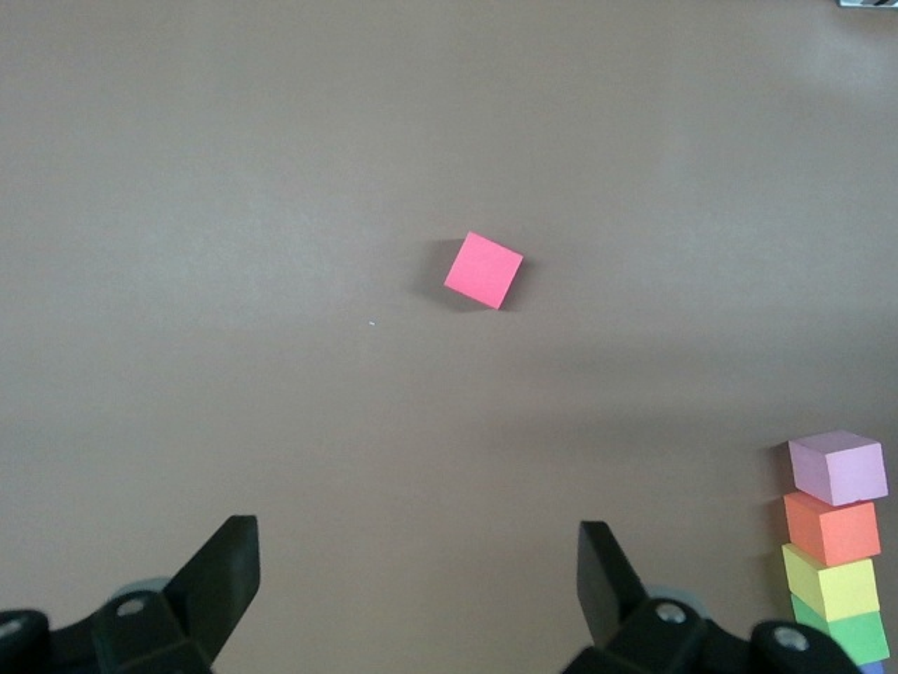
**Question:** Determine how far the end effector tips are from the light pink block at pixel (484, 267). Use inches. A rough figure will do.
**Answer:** Looks like 16in.

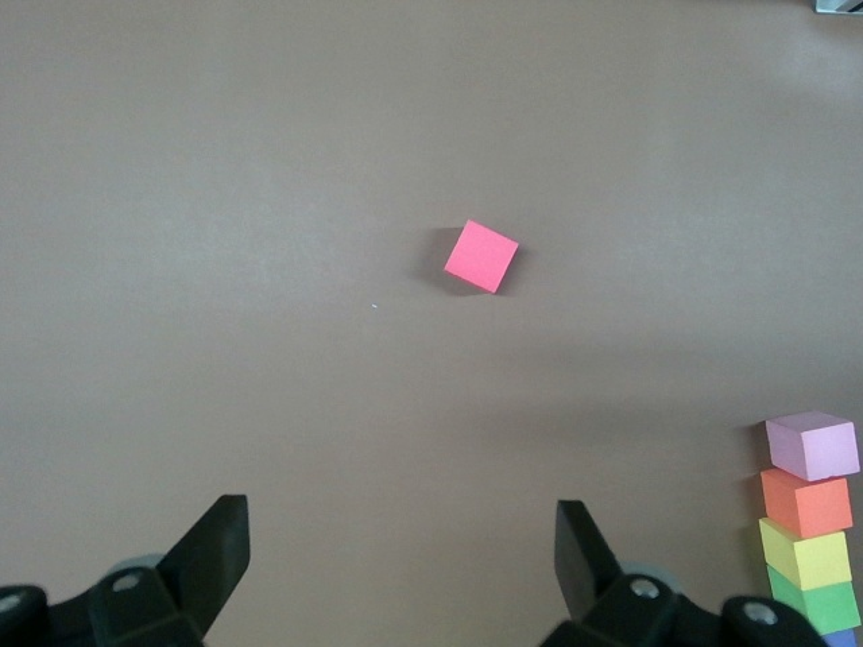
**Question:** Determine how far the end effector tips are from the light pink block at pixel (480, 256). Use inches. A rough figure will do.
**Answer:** Looks like 17in.

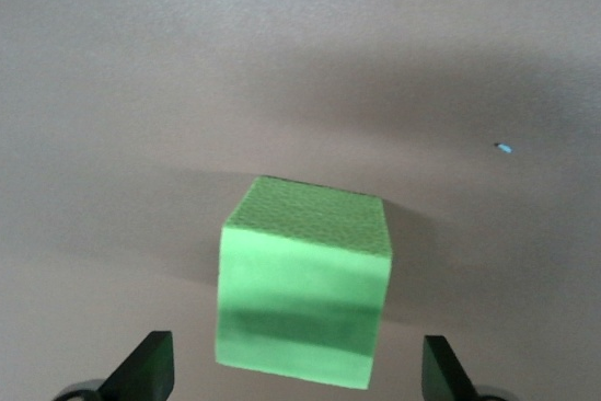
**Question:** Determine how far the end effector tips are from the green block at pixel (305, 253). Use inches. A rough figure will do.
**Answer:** Looks like 2in.

